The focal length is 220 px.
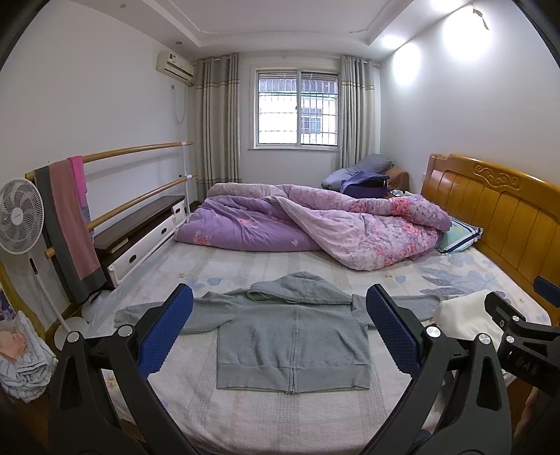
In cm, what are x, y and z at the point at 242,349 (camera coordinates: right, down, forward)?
(-11.7, 35.6, 54.7)

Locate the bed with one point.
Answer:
[266,413]

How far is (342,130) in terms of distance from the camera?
317.8cm

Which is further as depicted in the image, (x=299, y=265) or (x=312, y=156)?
(x=312, y=156)

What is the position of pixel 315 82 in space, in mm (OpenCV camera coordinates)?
(585, -2526, 3023)

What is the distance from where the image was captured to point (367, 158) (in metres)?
2.965

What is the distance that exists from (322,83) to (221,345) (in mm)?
3884

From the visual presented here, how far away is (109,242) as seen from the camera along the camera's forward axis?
1402 millimetres

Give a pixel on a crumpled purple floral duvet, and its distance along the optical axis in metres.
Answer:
[315, 228], 1.101 metres

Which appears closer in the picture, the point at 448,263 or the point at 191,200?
the point at 448,263

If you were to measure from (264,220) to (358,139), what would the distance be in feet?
9.068

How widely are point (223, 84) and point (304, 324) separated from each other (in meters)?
3.703

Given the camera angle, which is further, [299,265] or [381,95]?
[381,95]

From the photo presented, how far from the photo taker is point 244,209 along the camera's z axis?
1.431 meters

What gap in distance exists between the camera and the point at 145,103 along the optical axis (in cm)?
190.9

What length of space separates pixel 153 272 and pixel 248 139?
3051 millimetres

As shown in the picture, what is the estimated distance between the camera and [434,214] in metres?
0.970

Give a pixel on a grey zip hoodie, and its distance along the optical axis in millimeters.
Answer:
(292, 336), 596 millimeters

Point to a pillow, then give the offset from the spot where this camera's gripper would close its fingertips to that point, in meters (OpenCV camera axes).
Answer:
(459, 235), offset (1.179, 0.007, 0.923)

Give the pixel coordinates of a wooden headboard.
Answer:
(497, 217)

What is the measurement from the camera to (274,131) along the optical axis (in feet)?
11.249

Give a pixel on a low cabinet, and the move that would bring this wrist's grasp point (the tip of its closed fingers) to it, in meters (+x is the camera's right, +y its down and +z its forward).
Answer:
[140,235], offset (-1.429, 0.029, 1.676)

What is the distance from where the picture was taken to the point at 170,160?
278.0 cm
